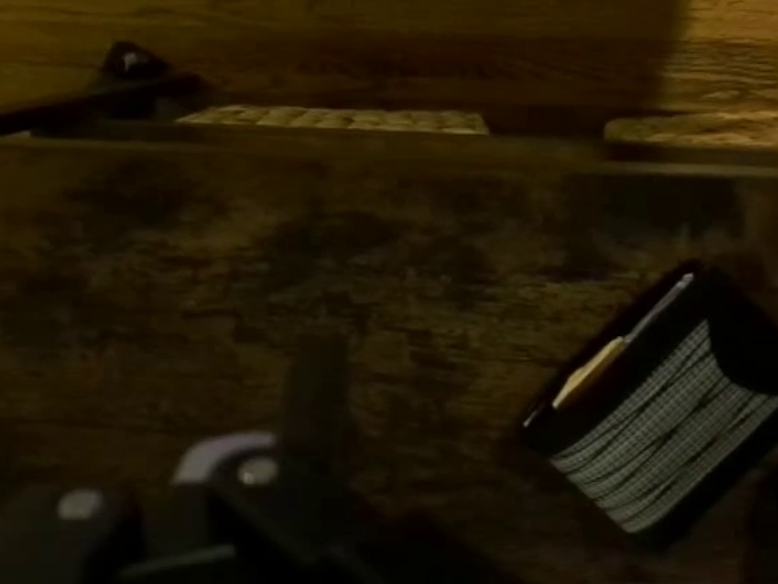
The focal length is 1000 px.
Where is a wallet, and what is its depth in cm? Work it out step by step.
Pixel: (679, 410)
Endpoints: (582, 495), (764, 312)
Apparent span = √((764 − 582)² + (495 − 312)²) = 258 px
True span ≈ 11.4 cm
Depth = focal length × true span ÷ apparent span = 1000 × 11.4 ÷ 258 = 44.2 cm
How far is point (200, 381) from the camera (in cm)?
46.3
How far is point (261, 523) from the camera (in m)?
0.106
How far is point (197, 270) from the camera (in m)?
0.449
